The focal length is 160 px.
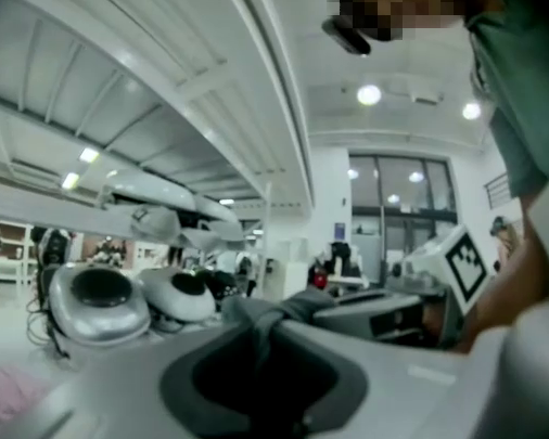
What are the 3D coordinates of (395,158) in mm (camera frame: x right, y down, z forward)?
(3792, -1985, 4526)

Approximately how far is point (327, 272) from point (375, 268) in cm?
145.4

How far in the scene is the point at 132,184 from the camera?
40.4cm

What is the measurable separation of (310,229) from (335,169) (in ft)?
6.219

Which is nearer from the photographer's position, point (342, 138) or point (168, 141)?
point (168, 141)

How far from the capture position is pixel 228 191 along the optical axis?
4.026 ft

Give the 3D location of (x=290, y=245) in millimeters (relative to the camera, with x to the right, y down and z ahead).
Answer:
(405, 657, 4112)

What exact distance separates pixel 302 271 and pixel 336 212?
6.008 feet

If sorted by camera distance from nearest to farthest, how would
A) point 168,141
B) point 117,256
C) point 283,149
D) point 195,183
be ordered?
point 168,141 < point 195,183 < point 283,149 < point 117,256

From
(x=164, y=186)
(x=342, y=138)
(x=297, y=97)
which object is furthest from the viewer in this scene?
(x=342, y=138)

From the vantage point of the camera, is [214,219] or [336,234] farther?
[336,234]

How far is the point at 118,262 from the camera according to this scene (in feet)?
7.218

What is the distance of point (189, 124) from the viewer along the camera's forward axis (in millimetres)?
511

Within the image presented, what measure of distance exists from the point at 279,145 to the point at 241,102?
2.063 ft

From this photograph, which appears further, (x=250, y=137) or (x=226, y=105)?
(x=250, y=137)

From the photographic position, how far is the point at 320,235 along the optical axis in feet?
13.961

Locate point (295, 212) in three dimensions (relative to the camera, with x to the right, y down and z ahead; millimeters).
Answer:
(590, -186, 4577)

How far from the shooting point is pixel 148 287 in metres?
0.533

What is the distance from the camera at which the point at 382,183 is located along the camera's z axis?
444.3 cm

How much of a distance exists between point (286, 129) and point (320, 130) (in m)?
3.643

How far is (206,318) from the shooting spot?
58.6cm

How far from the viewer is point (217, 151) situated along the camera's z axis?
68.8cm

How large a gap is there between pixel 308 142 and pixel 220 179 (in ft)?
5.642
